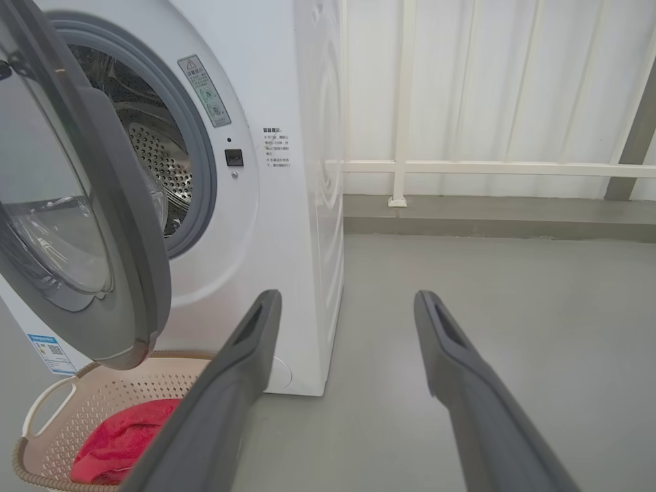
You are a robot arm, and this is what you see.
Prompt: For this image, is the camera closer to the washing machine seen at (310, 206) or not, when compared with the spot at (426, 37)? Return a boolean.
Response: True

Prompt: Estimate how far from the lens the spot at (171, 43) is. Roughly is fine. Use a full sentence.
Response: From the viewpoint of this photo, the spot at (171, 43) is 0.41 m away.

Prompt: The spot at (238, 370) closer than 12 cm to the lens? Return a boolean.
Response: True

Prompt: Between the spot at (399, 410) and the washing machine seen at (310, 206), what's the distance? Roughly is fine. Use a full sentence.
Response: Taking depth into account, the spot at (399, 410) and the washing machine seen at (310, 206) are 0.44 m apart.

